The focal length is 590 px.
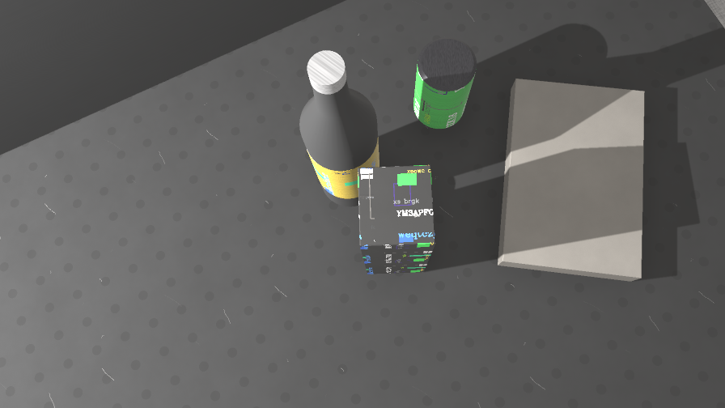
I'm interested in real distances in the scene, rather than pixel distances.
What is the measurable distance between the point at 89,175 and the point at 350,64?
37.3cm

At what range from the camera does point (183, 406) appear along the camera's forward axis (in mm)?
698

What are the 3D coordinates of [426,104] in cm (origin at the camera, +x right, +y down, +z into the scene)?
(7.7, -11.9, 70.5)

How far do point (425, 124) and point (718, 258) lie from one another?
0.390m

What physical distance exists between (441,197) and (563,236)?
15.3cm

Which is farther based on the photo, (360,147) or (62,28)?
(62,28)

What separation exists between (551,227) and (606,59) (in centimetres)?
25.5

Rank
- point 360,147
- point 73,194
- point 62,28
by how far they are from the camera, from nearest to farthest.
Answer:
point 360,147
point 73,194
point 62,28

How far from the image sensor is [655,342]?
27.27 inches

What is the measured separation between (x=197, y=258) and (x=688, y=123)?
2.115ft

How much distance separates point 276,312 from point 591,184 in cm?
40.8

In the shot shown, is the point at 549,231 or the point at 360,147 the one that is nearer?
the point at 360,147

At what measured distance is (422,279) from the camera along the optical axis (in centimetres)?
72.2

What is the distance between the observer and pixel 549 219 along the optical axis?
2.296 feet

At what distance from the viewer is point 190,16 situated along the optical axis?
3.215ft

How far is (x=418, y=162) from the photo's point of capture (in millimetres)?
759

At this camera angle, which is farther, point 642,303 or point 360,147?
point 642,303

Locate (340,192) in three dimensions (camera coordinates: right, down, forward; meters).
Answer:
(-0.026, -0.014, 0.684)

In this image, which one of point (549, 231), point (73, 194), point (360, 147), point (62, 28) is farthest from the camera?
point (62, 28)

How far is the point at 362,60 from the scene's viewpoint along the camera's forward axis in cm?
79.8

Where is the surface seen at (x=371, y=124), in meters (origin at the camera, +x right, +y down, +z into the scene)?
(0.009, -0.076, 0.565)

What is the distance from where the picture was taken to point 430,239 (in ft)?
1.763

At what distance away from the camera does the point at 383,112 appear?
77.8cm
